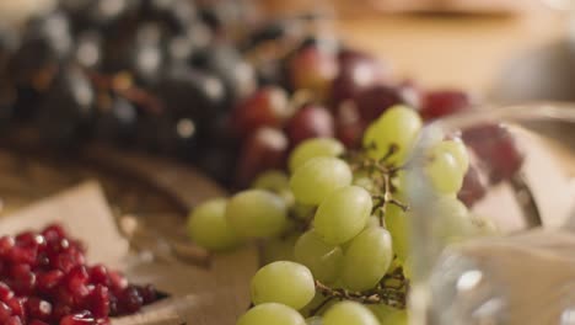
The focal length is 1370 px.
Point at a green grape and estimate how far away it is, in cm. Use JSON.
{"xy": [367, 259], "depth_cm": 39.4}
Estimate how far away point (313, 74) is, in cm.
57.3
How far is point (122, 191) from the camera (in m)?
0.558
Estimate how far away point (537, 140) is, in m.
0.394
